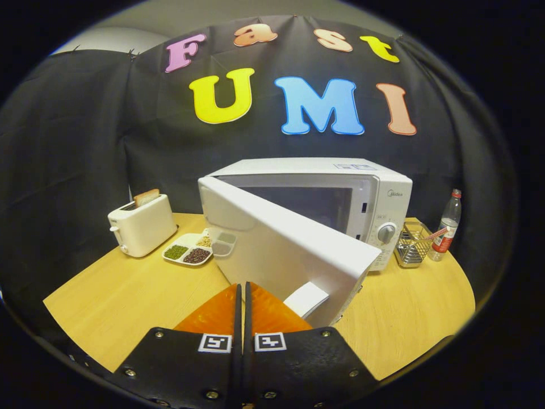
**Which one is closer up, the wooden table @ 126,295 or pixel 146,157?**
The wooden table @ 126,295 sits closer.

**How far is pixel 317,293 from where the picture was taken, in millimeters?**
Roughly 117mm from the viewpoint.

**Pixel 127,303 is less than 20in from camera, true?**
Yes

